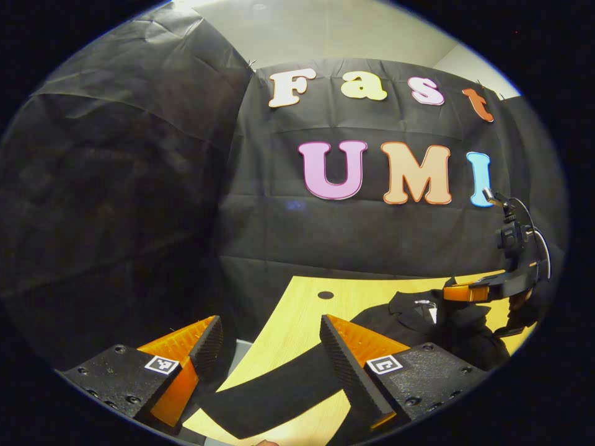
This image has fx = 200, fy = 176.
The estimated depth of the point at <395, 272> from the camera is 78 centimeters.
The estimated depth of the point at <398, 208> from the camera is 73 centimeters.
The estimated depth of the point at <199, 129> from the camera is 55 centimeters.
The estimated depth of the point at <263, 355> from the camera is 30 centimeters.
The estimated depth of the point at <181, 258> from the camera is 56 centimeters.
The estimated depth of the point at <362, 169> from the camera is 76 centimeters.
